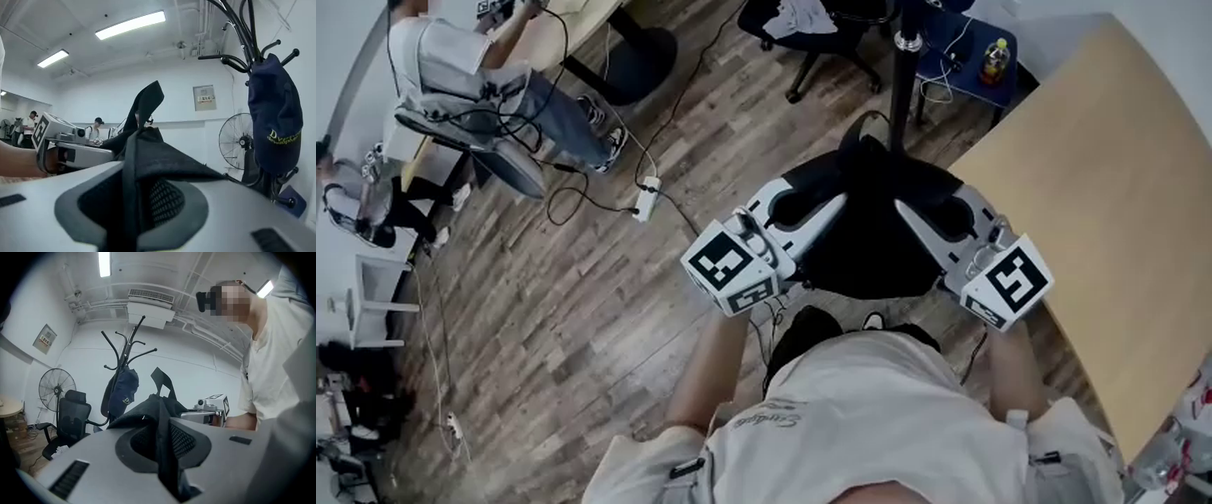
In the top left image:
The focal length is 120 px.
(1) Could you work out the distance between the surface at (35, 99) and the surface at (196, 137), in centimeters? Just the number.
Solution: 483.6
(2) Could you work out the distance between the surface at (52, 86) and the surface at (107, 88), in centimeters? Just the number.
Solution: 240.7
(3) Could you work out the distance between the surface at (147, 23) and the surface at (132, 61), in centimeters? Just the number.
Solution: 143.8
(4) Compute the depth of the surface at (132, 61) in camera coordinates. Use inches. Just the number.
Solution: 106.6
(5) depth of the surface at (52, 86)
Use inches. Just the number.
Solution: 124.8
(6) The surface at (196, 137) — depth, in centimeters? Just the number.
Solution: 255.9
